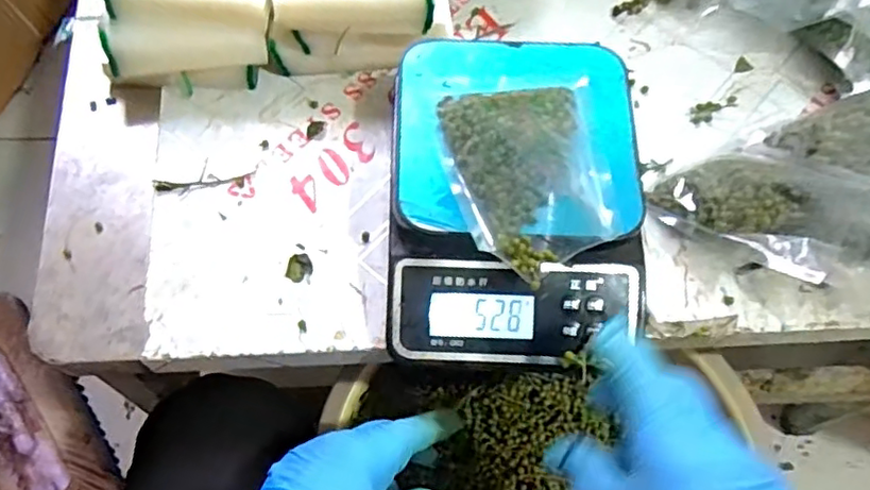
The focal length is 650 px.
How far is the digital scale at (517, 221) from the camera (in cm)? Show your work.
Edge pixels: (515, 43), (515, 366)
Real size ≈ 20.3 cm
Size in the image = 366 - 43 = 323 px
Depth = focal length · real size / size in the image = 650 · 20.3 / 323 = 40.9 cm
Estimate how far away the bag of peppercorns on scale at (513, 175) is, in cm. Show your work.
Edge pixels: (485, 93), (538, 287)
Real size ≈ 11.6 cm
Size in the image = √((538 - 485)² + (287 - 93)²) = 201 px
Depth = focal length · real size / size in the image = 650 · 11.6 / 201 = 37.5 cm
